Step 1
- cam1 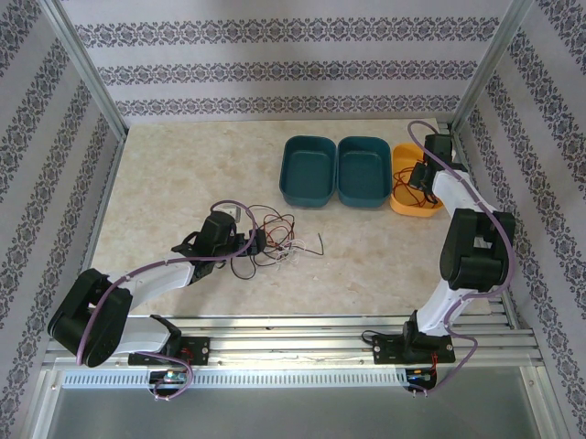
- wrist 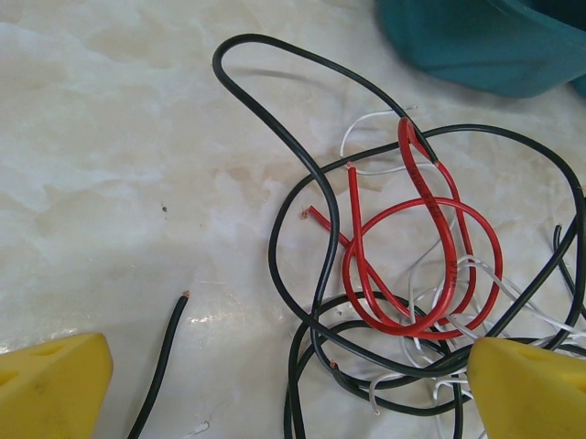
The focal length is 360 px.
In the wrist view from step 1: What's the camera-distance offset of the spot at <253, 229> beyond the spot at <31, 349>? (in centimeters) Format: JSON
{"answer_cm": 7.6}

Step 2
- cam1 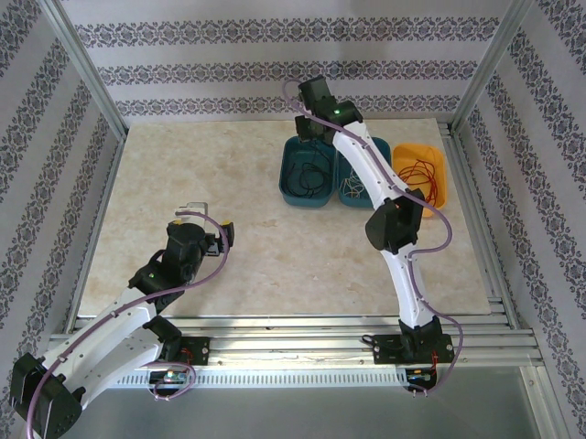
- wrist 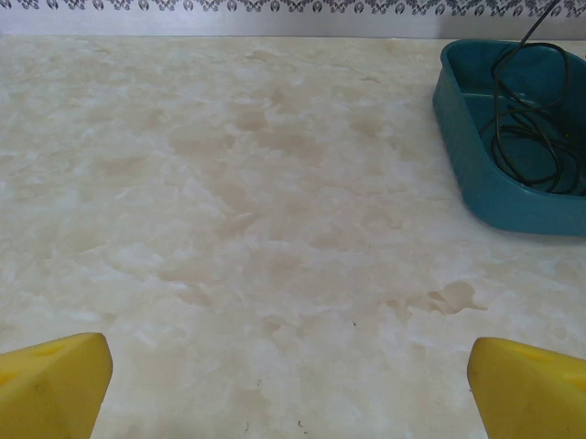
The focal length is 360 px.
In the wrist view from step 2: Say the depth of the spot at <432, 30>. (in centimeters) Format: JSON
{"answer_cm": 53.9}

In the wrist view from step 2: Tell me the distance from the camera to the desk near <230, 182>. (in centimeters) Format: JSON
{"answer_cm": 35.3}

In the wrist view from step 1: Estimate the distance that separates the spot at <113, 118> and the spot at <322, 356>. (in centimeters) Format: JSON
{"answer_cm": 13.0}

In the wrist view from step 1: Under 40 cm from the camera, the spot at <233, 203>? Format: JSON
{"answer": true}

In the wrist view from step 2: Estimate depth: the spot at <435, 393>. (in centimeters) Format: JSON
{"answer_cm": 24.4}

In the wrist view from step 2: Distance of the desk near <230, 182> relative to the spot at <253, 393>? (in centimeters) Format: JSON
{"answer_cm": 19.4}

